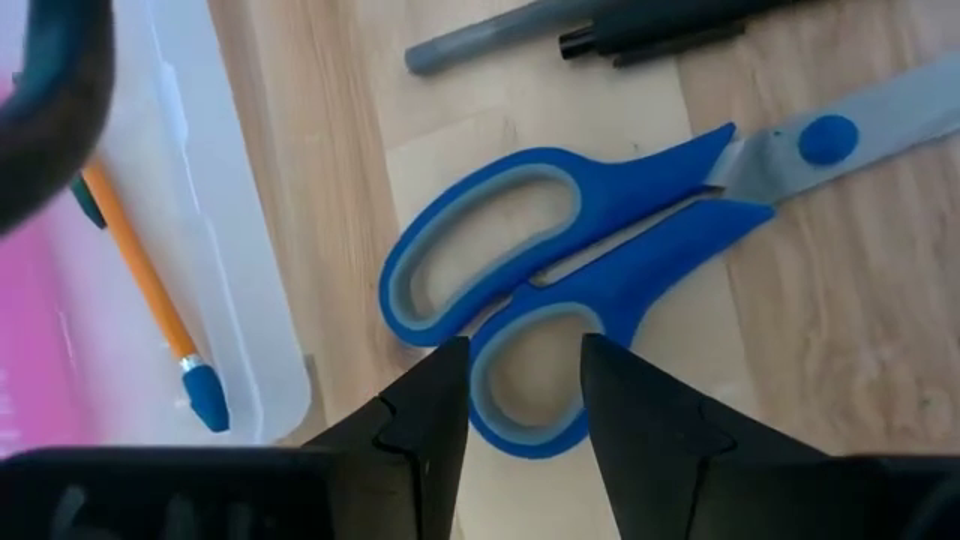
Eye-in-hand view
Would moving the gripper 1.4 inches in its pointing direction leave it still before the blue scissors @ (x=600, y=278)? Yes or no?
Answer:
No
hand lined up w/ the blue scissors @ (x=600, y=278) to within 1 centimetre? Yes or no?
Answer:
No
